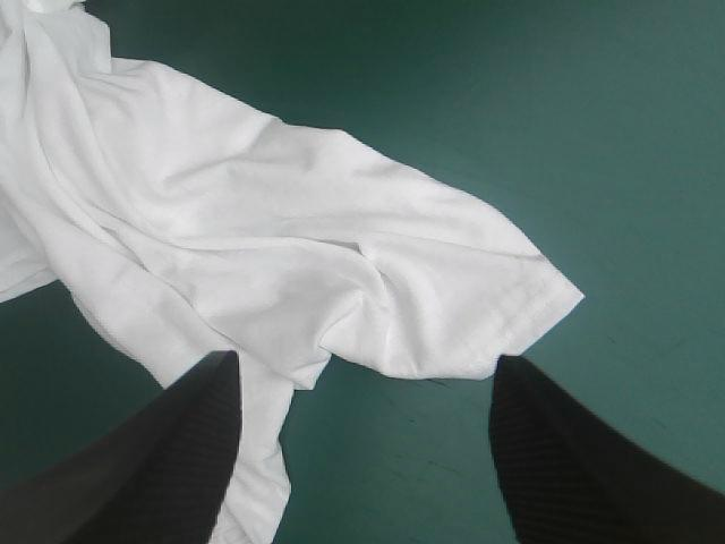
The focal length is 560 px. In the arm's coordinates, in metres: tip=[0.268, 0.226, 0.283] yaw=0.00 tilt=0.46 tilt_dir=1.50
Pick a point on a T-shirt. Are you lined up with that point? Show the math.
T-shirt: pixel (341, 261)
Where the gripper would land: (349, 336)
Gap right in the picture ≈ -0.005 m
Gap up in the picture ≈ 0.042 m
Picture right, in the arm's axes = (cos(yaw), sin(yaw)) = (cos(0.00), sin(0.00)) = (1.000, 0.000)
Picture up, in the arm's axes = (-sin(yaw), cos(yaw)) = (0.000, 1.000)
Move = gap right * picture right + gap up * picture up = -0.005 * (1.000, 0.000) + 0.042 * (0.000, 1.000) = (-0.005, 0.042) m
New position = tip + move = (0.268, 0.226) + (-0.005, 0.042) = (0.263, 0.268) m
Distance to move = sqrt((-0.005)^2 + 0.042^2) = 0.042 m
Lined up (within 0.02 m)? 0.042 >= 0.02, so no
